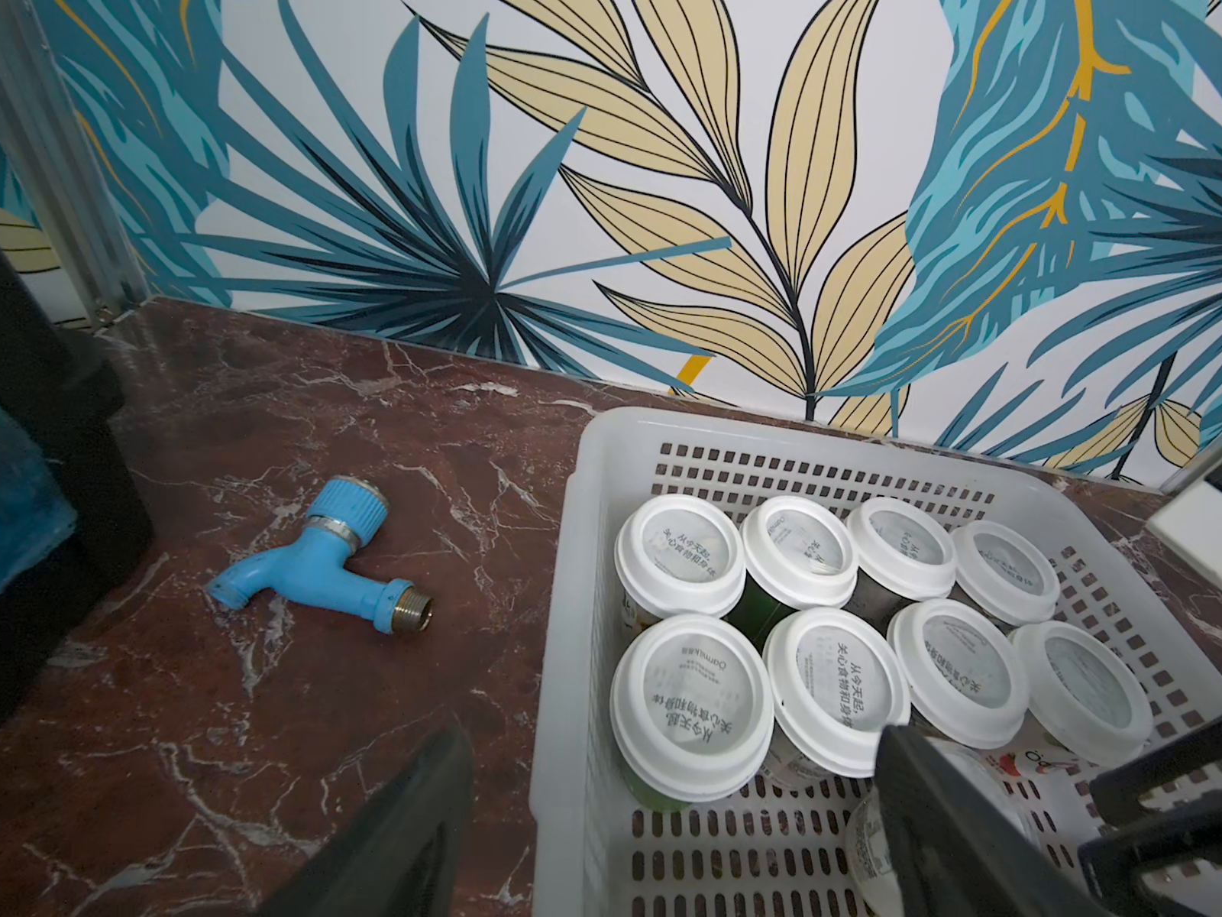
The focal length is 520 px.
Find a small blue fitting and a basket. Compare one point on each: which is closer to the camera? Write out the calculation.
Small blue fitting: pixel (304, 571), depth ~ 27.8 cm
Basket: pixel (747, 854), depth ~ 25.2 cm
Compare the depths: 25.2 < 27.8
Closer: basket
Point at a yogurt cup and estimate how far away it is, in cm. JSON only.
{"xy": [838, 689], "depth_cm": 25.0}
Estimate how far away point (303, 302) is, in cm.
47.9
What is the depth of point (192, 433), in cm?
35.0
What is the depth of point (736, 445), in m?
0.33
